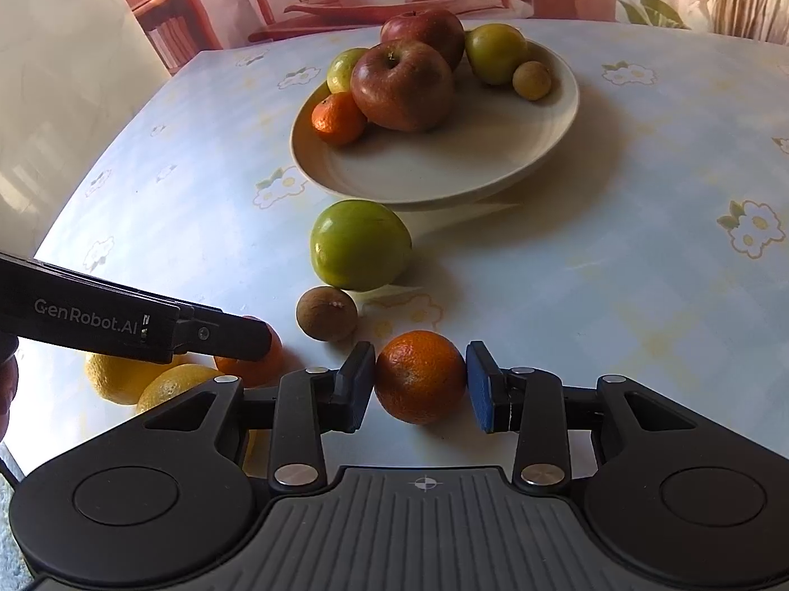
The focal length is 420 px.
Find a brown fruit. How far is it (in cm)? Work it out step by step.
Location: (327, 312)
Opposite edges: (295, 314), (358, 314)
Apparent size = 358 - 295 = 63 px
Actual size ≈ 3.0 cm
Depth = focal length * actual size / apparent size = 420 * 3.0 / 63 = 20.0 cm
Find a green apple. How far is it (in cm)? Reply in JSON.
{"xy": [359, 245], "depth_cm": 19.0}
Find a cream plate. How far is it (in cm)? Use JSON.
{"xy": [440, 177], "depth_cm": 24.9}
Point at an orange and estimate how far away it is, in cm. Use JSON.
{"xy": [419, 377], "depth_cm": 13.3}
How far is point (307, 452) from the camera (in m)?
0.06
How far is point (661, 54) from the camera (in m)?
0.29
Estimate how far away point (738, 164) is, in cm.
20.9
